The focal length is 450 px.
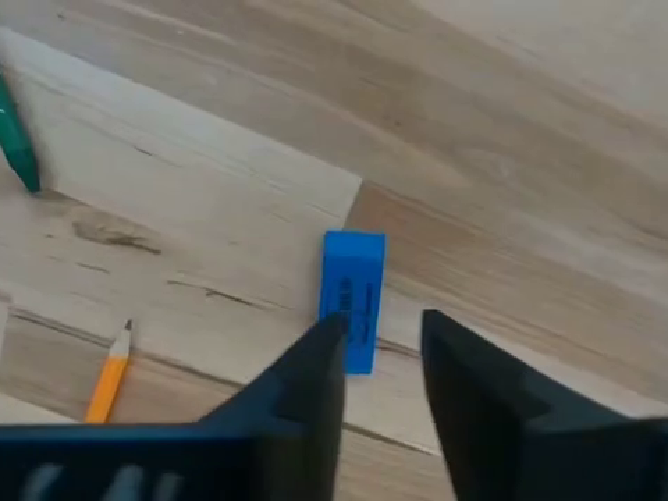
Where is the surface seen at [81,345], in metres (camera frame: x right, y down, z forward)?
(-0.097, 0.037, 0.174)

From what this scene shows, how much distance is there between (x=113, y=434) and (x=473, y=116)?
0.14m

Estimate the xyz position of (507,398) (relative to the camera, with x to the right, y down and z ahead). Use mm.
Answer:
(25, 21, 64)

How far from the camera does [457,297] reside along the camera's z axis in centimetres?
16.1

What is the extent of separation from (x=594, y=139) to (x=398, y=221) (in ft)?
0.22

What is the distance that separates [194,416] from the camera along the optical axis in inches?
7.17

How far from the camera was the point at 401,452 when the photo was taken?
183 mm

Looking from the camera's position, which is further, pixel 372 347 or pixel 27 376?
pixel 27 376

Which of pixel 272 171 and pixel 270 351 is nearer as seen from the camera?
pixel 272 171

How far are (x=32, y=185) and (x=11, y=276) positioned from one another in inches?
1.51

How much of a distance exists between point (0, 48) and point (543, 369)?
8.46 inches

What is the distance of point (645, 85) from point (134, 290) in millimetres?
184

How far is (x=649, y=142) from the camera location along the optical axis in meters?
0.14

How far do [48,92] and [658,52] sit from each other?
0.19m

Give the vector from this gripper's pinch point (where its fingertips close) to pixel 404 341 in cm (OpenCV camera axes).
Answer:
(1.3, 1.5, 5.8)

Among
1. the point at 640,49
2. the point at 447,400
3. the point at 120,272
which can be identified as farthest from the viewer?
the point at 120,272

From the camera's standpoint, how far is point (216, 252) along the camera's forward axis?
0.16m

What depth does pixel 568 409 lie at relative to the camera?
0.06m

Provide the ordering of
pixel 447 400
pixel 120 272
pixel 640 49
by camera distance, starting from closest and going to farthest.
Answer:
pixel 447 400
pixel 640 49
pixel 120 272

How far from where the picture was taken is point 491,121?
142 millimetres

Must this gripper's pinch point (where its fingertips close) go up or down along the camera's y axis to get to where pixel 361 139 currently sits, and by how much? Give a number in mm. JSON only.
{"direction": "up", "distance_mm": 55}

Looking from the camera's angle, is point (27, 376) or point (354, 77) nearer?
point (354, 77)

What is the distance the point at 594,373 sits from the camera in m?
0.17

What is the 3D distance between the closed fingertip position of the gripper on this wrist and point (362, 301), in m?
0.04

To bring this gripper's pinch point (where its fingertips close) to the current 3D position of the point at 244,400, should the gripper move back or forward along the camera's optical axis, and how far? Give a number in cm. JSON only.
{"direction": "back", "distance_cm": 4.5}

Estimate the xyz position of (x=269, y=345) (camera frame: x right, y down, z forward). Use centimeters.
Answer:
(-2.4, 3.6, 17.1)

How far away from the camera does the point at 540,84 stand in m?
0.14
